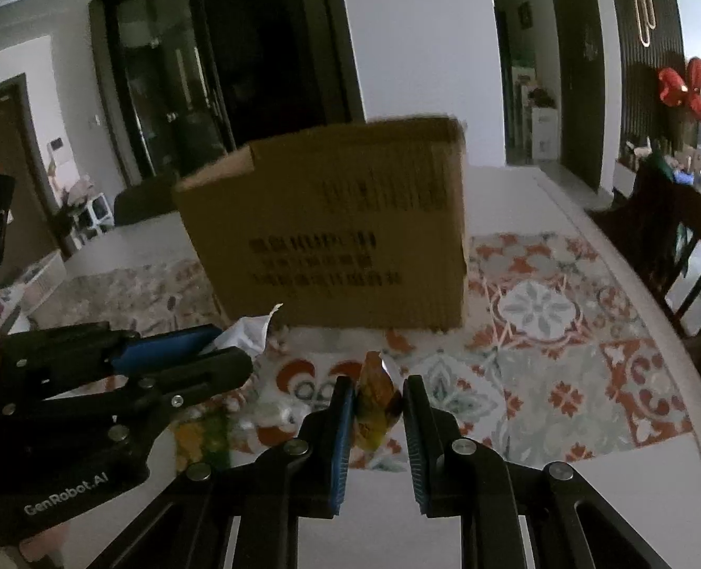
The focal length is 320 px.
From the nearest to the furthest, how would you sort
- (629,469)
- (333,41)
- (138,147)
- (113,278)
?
(629,469) → (113,278) → (333,41) → (138,147)

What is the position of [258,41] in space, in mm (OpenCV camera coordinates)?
(-483, -1202, 1225)

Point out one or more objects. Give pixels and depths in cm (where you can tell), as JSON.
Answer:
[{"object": "small yellow-orange snack pouch", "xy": [376, 406], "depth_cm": 10.5}, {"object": "yellow-green packet", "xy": [200, 435], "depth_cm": 20.3}, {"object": "white table", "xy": [637, 488]}, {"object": "patterned tile mat", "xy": [547, 351], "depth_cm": 21.4}]

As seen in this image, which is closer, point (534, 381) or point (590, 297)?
point (534, 381)

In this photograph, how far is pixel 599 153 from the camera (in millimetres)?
1914

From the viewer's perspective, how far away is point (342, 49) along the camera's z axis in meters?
1.081

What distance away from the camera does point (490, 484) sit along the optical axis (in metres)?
0.057

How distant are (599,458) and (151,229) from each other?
0.933 m

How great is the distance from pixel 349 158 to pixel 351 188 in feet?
0.065

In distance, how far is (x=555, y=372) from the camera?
19.7 cm

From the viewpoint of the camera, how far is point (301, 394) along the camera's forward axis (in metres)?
0.233

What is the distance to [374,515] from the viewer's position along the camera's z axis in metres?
0.150

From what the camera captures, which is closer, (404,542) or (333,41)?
(404,542)

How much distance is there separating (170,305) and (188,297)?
0.028 metres

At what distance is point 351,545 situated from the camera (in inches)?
5.36

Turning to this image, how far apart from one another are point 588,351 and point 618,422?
0.223 feet

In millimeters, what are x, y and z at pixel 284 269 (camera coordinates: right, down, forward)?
(-53, -12, 256)

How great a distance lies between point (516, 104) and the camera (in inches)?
112.19
